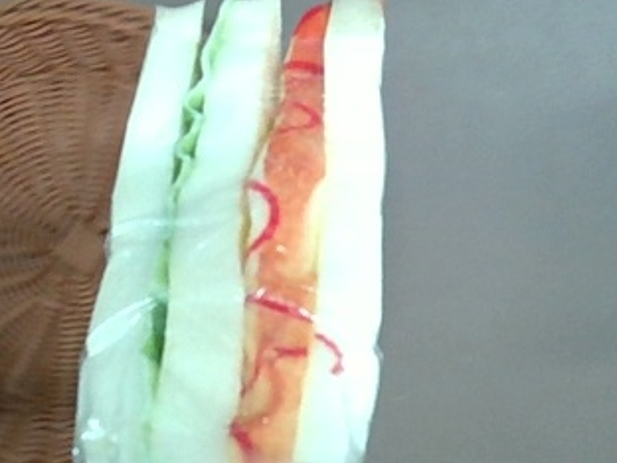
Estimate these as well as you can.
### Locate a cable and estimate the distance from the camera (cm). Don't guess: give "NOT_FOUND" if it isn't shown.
NOT_FOUND

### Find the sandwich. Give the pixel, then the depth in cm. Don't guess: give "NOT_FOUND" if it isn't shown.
column 242, row 297, 11.2 cm

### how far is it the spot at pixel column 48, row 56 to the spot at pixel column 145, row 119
approximately 33.6 cm

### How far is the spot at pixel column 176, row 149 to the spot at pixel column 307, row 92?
approximately 2.5 cm

